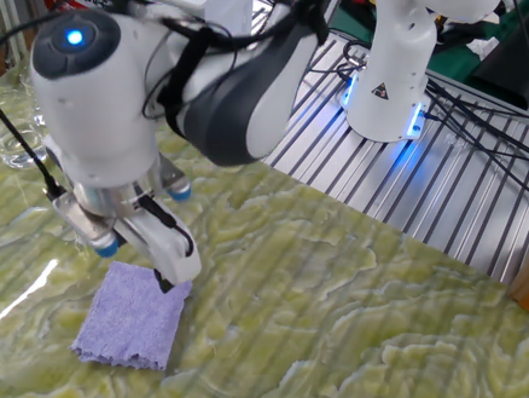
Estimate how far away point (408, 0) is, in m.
0.93
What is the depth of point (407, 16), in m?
0.95
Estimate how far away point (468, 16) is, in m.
0.85
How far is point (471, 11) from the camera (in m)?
0.84
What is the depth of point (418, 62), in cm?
98.6
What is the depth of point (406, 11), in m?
0.94
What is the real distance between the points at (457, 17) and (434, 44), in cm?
10.7
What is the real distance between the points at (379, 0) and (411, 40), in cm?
8.7
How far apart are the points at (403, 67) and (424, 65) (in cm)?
4.5
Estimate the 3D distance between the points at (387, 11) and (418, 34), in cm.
6.9
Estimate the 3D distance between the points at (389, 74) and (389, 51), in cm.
4.7
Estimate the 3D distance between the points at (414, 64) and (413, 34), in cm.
5.8
